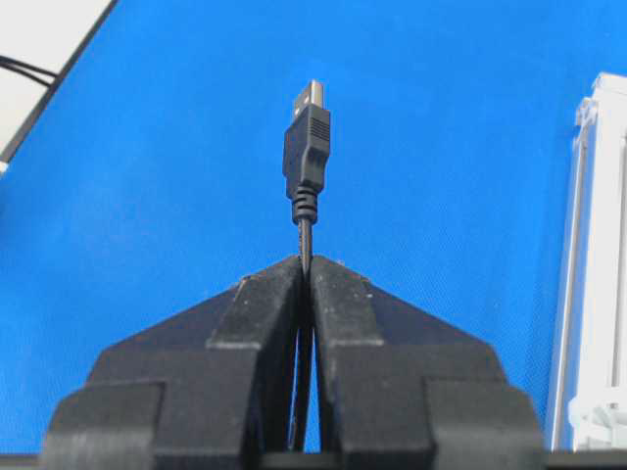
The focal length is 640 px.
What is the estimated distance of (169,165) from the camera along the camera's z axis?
0.30m

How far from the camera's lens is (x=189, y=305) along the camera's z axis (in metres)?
0.27

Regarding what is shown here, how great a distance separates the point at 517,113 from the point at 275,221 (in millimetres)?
137

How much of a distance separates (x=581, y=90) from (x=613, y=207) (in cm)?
9.3

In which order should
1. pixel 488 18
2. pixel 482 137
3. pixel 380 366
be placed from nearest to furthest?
pixel 380 366, pixel 482 137, pixel 488 18

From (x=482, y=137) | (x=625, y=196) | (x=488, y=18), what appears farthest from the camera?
(x=488, y=18)

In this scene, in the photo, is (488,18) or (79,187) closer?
(79,187)

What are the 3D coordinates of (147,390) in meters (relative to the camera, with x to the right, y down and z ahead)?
(-0.021, 0.019, 0.083)

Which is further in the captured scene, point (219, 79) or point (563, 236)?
point (219, 79)

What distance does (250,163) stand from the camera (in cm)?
30.5

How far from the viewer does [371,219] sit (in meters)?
0.29

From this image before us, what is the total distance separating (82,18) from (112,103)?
0.07 meters

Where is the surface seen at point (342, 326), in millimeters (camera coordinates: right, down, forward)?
(5, 12, 96)

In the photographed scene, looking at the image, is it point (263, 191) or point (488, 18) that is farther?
point (488, 18)

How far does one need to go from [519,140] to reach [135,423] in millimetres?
275

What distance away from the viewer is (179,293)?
0.27m

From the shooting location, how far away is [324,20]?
1.164 feet

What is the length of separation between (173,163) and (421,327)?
22.4cm

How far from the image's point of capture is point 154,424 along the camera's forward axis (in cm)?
7.9

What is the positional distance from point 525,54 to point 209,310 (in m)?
0.29

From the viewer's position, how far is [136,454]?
0.08 metres

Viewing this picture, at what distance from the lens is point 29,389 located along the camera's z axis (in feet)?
0.82

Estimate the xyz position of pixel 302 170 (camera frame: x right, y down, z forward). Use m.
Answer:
(-0.002, -0.017, 0.149)
